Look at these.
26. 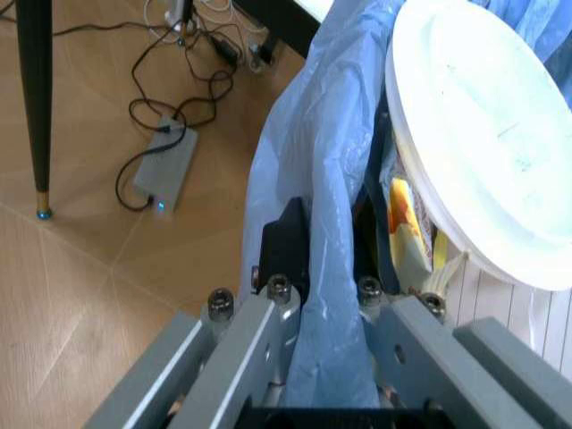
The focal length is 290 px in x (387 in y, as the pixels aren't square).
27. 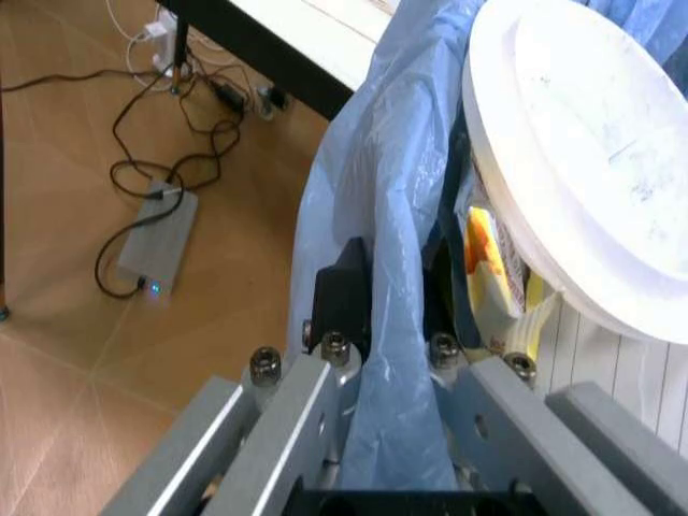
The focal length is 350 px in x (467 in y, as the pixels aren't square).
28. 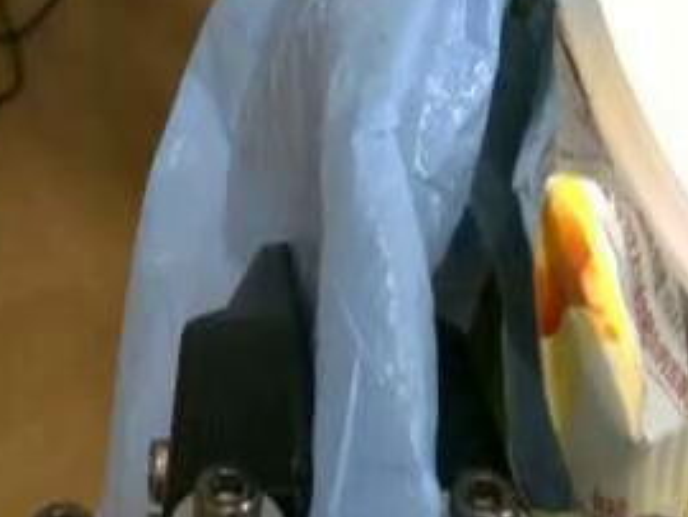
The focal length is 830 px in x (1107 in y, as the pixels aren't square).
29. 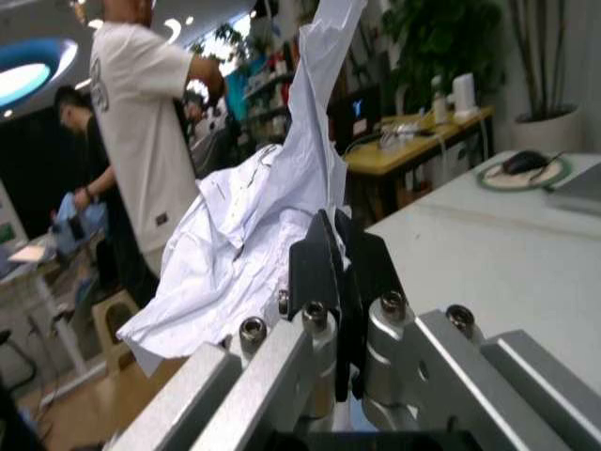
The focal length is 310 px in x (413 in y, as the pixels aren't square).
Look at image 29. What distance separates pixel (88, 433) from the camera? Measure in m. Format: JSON {"estimate_m": 1.733}
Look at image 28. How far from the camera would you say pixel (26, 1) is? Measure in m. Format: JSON {"estimate_m": 1.220}
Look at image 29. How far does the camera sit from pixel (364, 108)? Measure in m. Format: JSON {"estimate_m": 1.888}
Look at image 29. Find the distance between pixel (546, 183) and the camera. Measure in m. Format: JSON {"estimate_m": 0.755}
